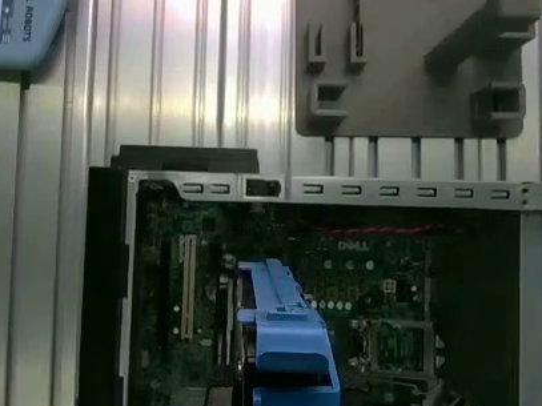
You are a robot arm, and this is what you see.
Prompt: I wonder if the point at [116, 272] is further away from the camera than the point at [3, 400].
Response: no

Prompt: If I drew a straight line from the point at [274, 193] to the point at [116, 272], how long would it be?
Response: approximately 3.9 in

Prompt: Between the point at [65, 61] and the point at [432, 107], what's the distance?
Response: approximately 13.3 in

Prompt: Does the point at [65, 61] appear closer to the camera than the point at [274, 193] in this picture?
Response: no

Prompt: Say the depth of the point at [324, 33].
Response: approximately 18.9 in

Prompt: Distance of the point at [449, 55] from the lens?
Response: approximately 17.6 in

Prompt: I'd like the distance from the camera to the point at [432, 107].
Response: approximately 19.1 in

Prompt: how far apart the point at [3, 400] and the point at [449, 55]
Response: approximately 19.2 in

